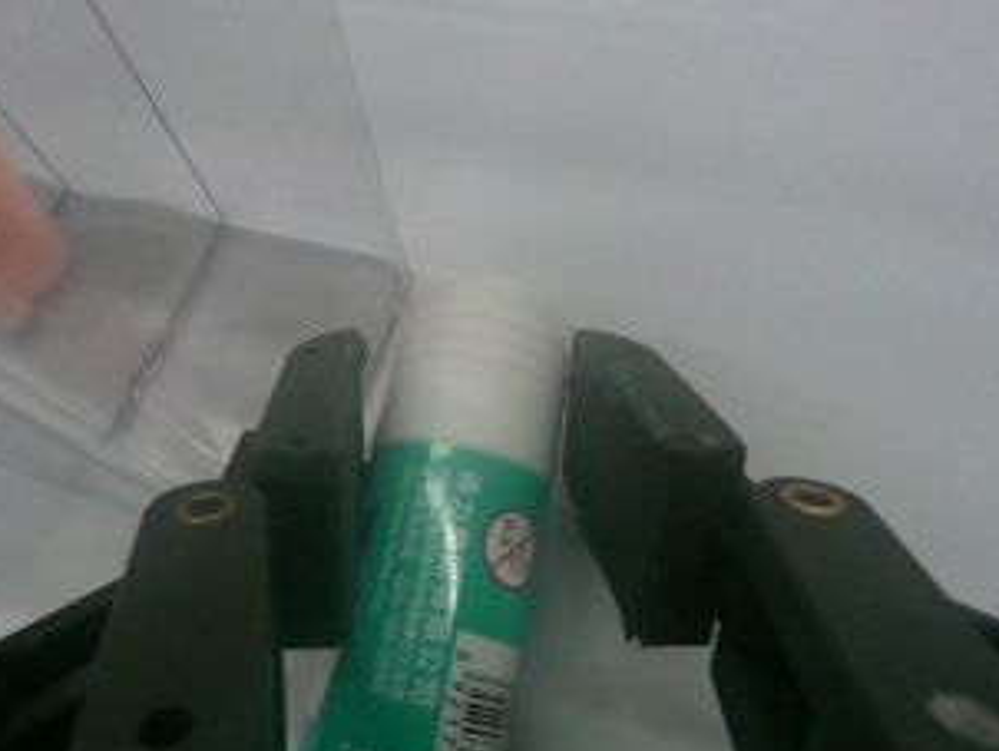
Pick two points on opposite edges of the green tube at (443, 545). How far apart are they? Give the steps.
Actual size ≈ 1.9 cm
Edges: (369, 532), (532, 561)
Apparent size = sqrt((532 - 369)^2 + (561 - 532)^2) = 166 px
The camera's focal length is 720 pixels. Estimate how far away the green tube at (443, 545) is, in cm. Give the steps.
Depth = focal length * actual size / apparent size = 720 * 1.9 / 166 = 8.2 cm
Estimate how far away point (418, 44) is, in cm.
16.1
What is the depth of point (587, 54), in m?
0.151
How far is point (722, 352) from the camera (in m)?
0.117
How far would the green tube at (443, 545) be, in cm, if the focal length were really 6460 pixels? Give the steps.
Depth = focal length * actual size / apparent size = 6460 * 1.9 / 166 = 73.9 cm
